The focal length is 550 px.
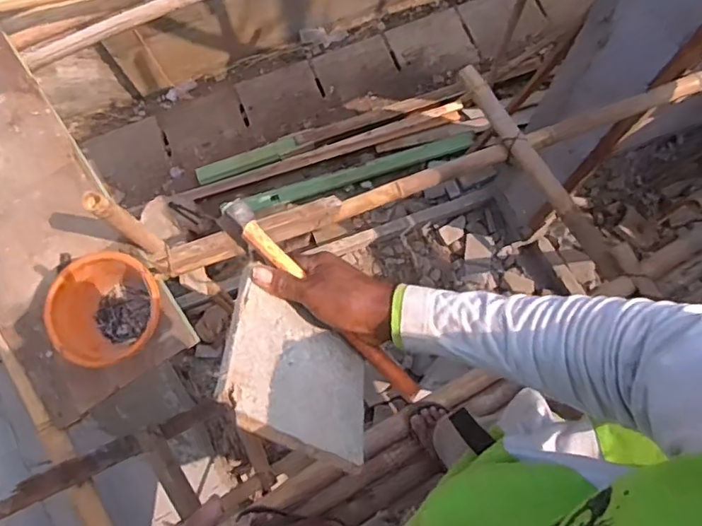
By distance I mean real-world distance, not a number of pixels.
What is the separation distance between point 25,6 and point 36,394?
1083 millimetres

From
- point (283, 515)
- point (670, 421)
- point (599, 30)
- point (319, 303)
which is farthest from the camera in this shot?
point (599, 30)

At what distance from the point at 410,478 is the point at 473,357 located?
0.116 m

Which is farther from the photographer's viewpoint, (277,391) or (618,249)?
(618,249)

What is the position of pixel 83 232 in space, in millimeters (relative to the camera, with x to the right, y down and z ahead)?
(-764, -86, 1563)

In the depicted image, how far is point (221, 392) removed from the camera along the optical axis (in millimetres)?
417

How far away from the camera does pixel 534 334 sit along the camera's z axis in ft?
1.407

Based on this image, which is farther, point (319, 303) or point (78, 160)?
point (78, 160)

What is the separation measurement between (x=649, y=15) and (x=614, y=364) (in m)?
1.975

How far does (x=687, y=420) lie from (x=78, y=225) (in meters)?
1.579

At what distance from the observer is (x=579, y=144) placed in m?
2.432

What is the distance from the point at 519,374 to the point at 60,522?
1755mm

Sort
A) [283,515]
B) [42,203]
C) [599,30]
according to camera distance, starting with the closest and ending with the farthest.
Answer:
[283,515]
[42,203]
[599,30]

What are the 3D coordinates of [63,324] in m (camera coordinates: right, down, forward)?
(-0.690, 0.149, 1.315)

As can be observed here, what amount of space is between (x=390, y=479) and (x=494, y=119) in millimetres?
1403

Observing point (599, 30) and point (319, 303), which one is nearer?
point (319, 303)

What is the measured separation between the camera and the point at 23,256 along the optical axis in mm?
1515

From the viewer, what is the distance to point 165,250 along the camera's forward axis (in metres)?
1.555

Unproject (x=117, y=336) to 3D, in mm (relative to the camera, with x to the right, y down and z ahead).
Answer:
(-618, 193, 1448)

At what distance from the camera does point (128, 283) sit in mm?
1497

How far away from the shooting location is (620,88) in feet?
7.261

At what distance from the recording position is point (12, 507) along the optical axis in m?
1.203

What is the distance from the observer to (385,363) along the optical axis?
1.732 ft
